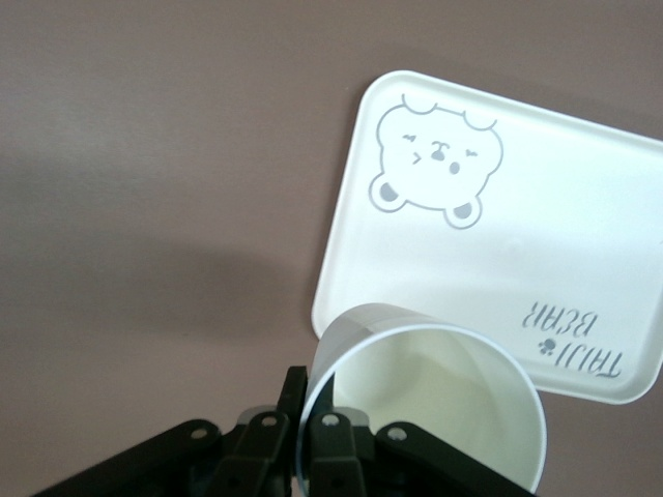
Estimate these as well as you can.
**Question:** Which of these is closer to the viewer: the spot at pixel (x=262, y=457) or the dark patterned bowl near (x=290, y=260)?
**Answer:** Not in frame

